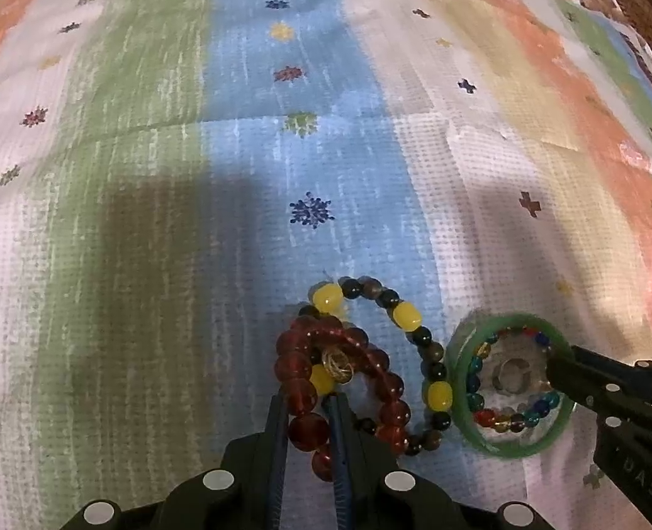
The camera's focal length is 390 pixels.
Operator: Is the point at x=428, y=274 or is the point at x=61, y=442 the farther one from the camera?
Robot: the point at x=428, y=274
Operator: Which object, the point at x=313, y=121 or the point at x=192, y=431, has more distance to the camera?
Robot: the point at x=313, y=121
Operator: i need the depth for the point at x=352, y=87
Robot: about 24.1cm
Operator: i need the depth for the point at x=290, y=17
Robot: about 27.5cm
Operator: Taking depth into account, what's the distance between the point at x=313, y=121 and the point at x=290, y=17?
Robot: about 13.4cm
Operator: How far is the point at x=94, y=327 from me, looking through this camera?
Robot: about 15.2cm
